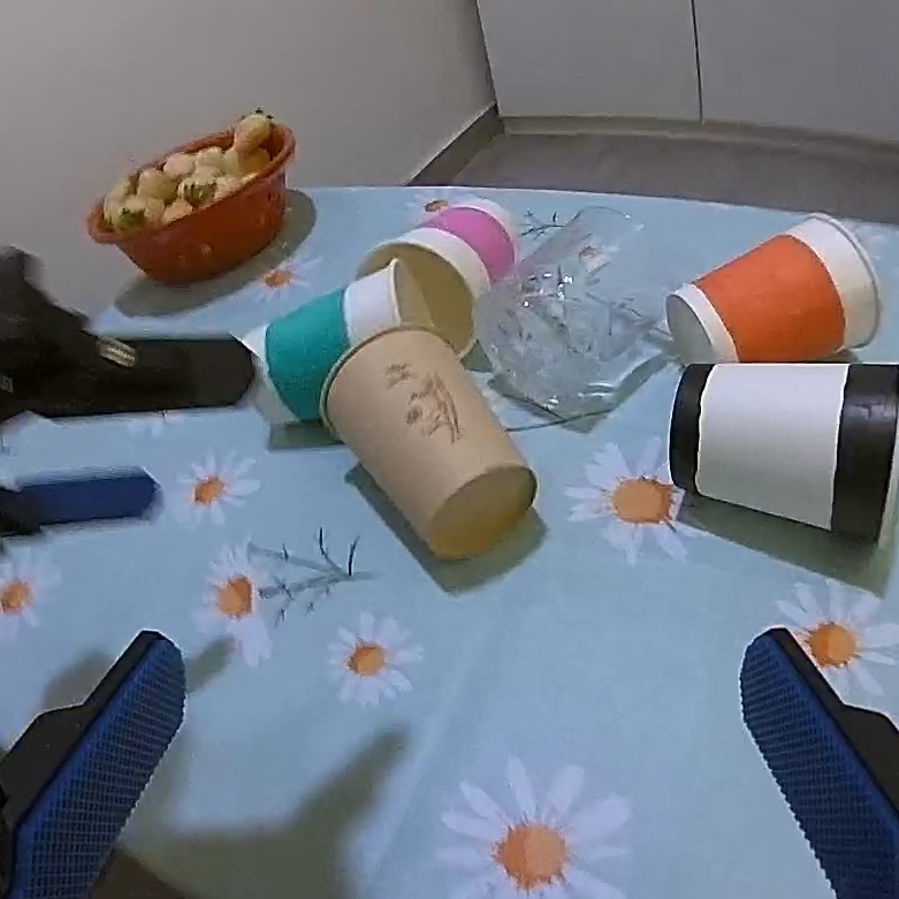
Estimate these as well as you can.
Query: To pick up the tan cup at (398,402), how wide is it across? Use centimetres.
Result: Roughly 5.6 centimetres.
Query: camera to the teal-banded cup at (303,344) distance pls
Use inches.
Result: Roughly 13.4 inches.
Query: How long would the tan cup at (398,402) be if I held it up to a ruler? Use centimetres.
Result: Roughly 10.1 centimetres.
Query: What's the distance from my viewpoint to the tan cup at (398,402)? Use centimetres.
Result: Roughly 28.7 centimetres.
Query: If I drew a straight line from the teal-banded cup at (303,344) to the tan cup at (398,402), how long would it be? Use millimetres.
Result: Roughly 81 millimetres.
